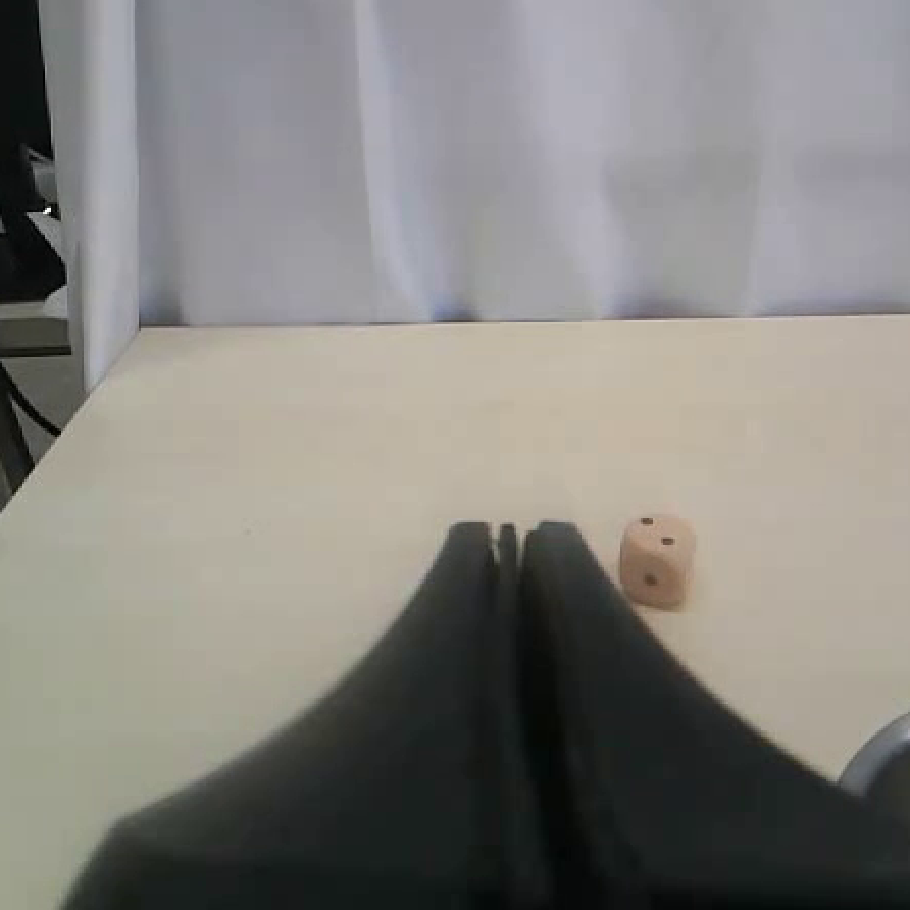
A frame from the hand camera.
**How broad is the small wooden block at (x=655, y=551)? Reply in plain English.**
In reality, the small wooden block at (x=655, y=551) is 2.9 cm wide.

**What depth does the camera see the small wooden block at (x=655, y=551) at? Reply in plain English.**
The camera is separated from the small wooden block at (x=655, y=551) by 42.3 cm.

